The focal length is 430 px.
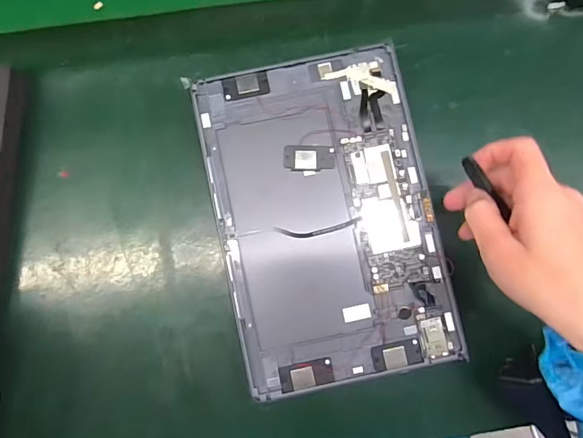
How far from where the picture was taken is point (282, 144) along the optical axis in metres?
0.345

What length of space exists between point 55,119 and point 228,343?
242mm

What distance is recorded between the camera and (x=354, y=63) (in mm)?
352

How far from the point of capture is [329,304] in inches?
13.30

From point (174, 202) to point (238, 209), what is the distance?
0.063 meters

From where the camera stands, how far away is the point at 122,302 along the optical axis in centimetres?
35.5

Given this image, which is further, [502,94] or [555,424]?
[502,94]

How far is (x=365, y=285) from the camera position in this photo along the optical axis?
338mm

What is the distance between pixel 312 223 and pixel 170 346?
0.154m

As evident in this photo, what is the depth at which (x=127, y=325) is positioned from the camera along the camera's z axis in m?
0.355

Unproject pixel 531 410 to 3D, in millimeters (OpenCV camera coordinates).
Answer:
(182, 145, 327)

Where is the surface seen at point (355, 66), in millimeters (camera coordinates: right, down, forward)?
(53, -124, 351)

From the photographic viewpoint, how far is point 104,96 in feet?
1.243

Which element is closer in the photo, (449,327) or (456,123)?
(449,327)

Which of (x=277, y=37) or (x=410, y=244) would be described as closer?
(x=410, y=244)

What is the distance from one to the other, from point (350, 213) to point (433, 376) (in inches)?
5.75

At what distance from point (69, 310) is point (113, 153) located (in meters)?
0.136

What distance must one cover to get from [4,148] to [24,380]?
0.617 feet

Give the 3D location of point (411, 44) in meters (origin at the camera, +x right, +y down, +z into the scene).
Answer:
(0.106, -0.155, 0.384)

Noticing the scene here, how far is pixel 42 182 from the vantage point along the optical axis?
36.8 cm

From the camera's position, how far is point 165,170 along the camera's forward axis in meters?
0.370
